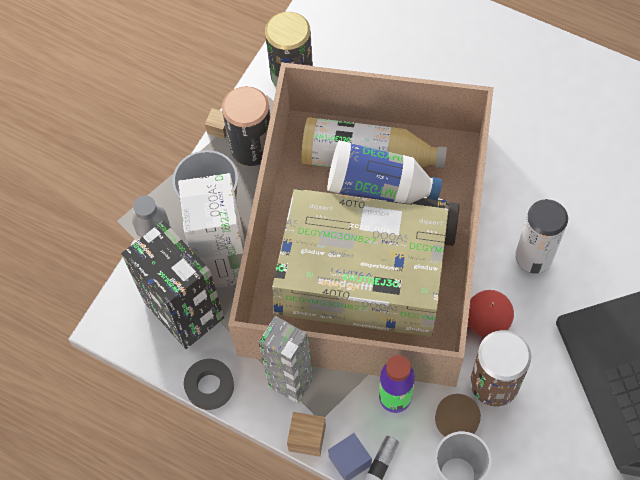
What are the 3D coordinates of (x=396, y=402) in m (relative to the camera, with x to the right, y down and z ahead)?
(0.099, 0.210, 1.468)

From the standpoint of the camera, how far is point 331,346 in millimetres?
1455

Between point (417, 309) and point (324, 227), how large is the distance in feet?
0.56

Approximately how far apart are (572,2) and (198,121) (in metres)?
0.87

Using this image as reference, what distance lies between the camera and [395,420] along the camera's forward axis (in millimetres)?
1509

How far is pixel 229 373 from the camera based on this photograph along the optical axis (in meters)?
1.52

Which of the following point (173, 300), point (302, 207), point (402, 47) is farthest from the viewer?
point (402, 47)

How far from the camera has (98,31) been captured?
8.268 ft

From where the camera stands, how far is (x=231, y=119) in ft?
5.14

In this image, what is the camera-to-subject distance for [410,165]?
4.980 feet

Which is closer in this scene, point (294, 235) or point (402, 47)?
point (294, 235)

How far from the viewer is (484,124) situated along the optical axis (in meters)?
1.56

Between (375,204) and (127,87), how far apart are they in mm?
1100

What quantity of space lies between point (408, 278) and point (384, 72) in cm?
42.3

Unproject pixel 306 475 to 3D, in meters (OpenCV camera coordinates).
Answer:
(-0.025, 0.434, 2.093)

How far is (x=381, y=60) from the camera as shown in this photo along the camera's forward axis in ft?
5.72

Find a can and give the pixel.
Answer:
[246, 123]

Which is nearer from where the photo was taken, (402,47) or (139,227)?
(139,227)
